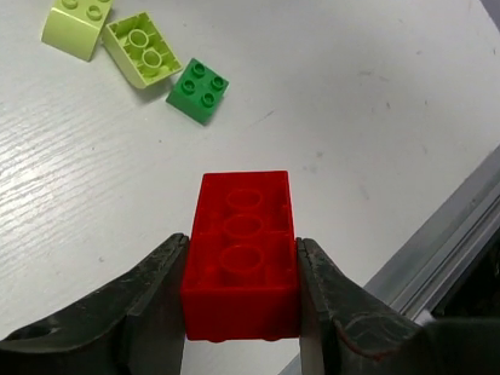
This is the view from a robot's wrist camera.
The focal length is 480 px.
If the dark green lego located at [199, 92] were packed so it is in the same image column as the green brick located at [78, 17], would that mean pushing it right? No.
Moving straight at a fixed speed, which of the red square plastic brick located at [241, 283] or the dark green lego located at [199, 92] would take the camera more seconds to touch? The dark green lego.
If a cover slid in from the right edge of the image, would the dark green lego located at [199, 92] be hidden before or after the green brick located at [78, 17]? Before.
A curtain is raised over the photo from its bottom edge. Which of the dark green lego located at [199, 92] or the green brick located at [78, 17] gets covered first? The dark green lego.
